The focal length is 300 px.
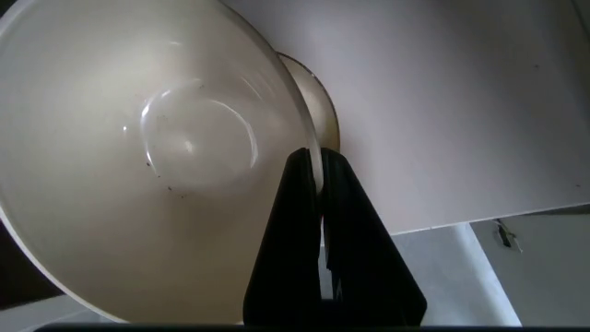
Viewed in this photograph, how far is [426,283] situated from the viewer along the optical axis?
56.4 cm

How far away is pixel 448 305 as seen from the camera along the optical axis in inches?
21.50
